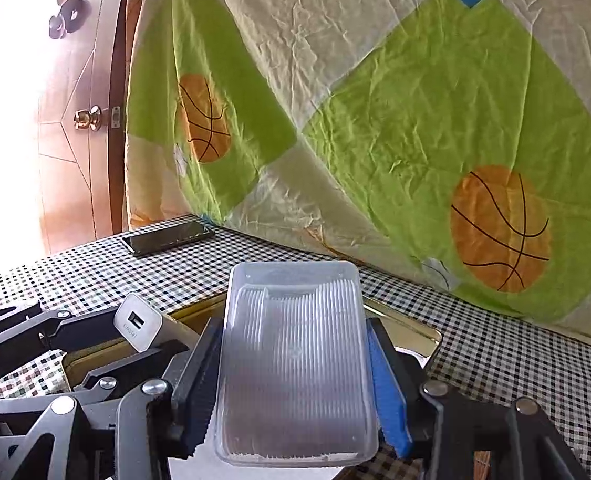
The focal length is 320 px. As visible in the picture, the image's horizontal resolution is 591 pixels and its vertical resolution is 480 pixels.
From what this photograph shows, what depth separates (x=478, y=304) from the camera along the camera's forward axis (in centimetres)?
41.3

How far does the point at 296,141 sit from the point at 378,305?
0.288 metres

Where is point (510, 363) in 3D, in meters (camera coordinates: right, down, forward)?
(0.258, 0.148, 0.304)

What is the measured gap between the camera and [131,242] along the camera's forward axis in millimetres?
501

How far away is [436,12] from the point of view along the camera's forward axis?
1.019 feet

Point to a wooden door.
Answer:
[79, 132]

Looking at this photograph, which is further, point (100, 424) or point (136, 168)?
point (136, 168)

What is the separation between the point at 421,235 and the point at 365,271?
11.5cm

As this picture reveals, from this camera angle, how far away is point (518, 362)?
305mm

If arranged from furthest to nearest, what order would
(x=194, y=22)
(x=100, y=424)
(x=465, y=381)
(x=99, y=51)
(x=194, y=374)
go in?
(x=99, y=51) → (x=194, y=22) → (x=465, y=381) → (x=194, y=374) → (x=100, y=424)

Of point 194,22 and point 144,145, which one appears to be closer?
point 194,22

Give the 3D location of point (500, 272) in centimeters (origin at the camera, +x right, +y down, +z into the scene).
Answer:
(27.2, 4.3, 36.4)

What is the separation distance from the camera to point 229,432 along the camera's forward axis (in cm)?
8.8

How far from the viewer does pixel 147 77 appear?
57.2cm

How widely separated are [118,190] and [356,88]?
61.1 centimetres

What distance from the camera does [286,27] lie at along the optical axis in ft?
1.356

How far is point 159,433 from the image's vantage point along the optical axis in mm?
60

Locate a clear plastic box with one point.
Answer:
[294,363]

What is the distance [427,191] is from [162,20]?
0.618 m
